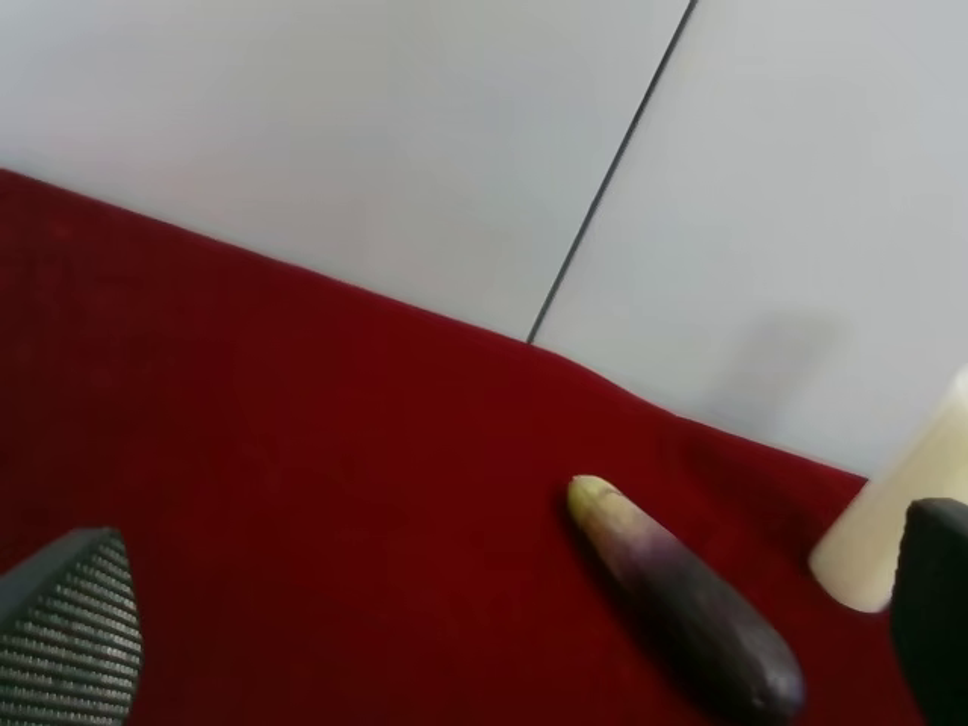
How far must the jaws travel forward to reach the level of the eggplant at pixel (x=688, y=605) in cm? No need to be exact. Return JSON. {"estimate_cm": 26}
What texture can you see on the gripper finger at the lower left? Fine parallel ridges
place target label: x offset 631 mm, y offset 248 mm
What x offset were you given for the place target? 631 mm
From the camera's perspective on the wrist, up or down to point at the eggplant at pixel (x=688, y=605)? Return JSON. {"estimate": "down"}
To center the gripper on the eggplant at pixel (x=688, y=605), go left or right? Return JSON. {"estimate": "right"}
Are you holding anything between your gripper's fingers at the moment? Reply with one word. No
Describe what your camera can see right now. A dark purple vegetable with a pale yellowish tip, like an eggplant, lies on a deep red surface, with a whitish cylindrical object near the right edge. Behind them is a plain pale grey surface crossed by a thin dark line. Parts of your dark gripper show at the lower left and right edges.
